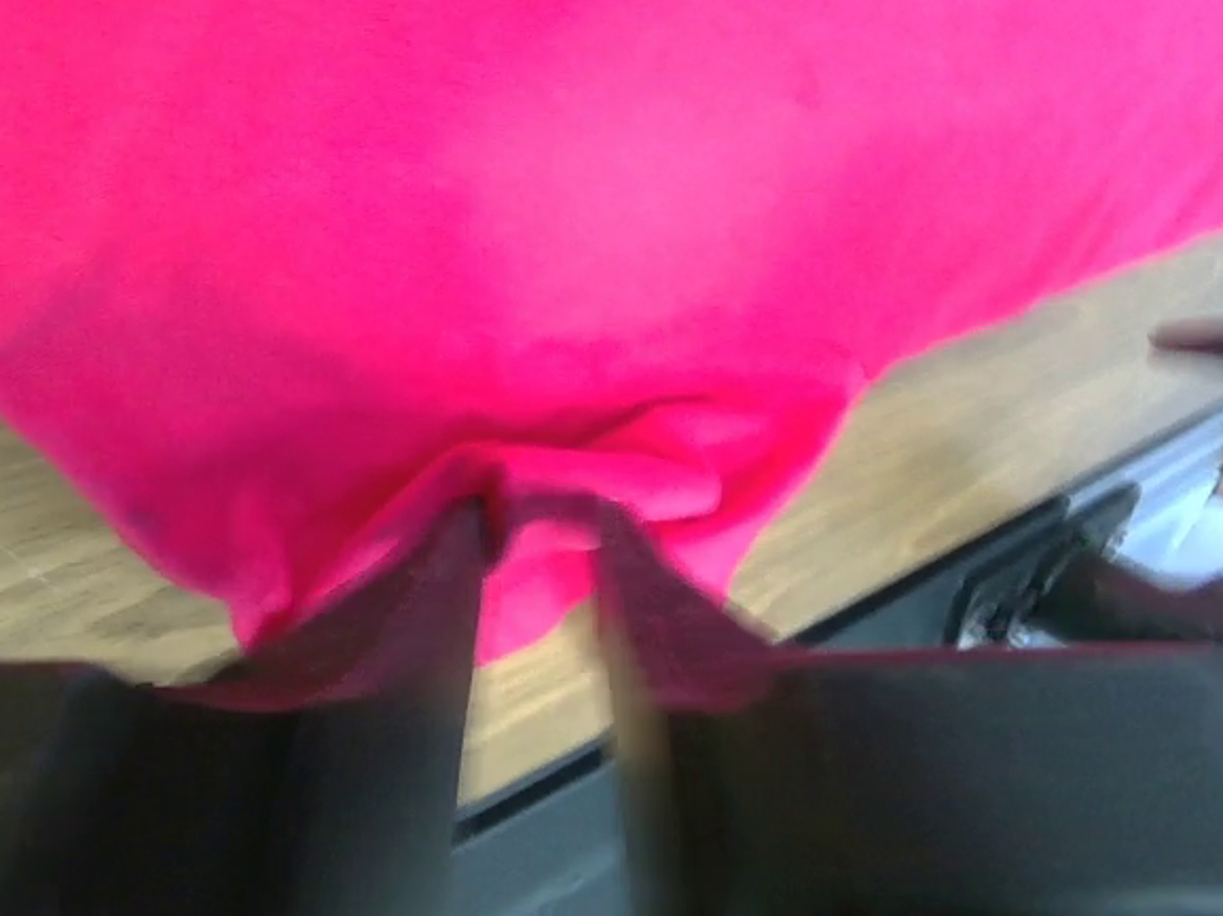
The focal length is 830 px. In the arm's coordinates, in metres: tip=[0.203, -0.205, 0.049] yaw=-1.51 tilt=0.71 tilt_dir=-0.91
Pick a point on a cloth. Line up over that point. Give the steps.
Cloth: at (329, 221)
Where the gripper would land: (475, 456)
Gap right in the picture ≈ -0.019 m
Gap up in the picture ≈ 0.048 m
Picture right, in the arm's axes = (cos(yaw), sin(yaw)) = (cos(-1.51), sin(-1.51)) = (0.061, -0.998)
Picture up, in the arm's axes = (-sin(yaw), cos(yaw)) = (0.998, 0.061)
Move = gap right * picture right + gap up * picture up = -0.019 * (0.061, -0.998) + 0.048 * (0.998, 0.061) = (0.047, 0.022) m
Target = tip + move = (0.203, -0.205) + (0.047, 0.022) = (0.250, -0.183) m
Length of the move = sqrt(0.047^2 + 0.022^2) = 0.052 m
Lined up before the move (within 0.02 m)? 0.052 >= 0.02, so no
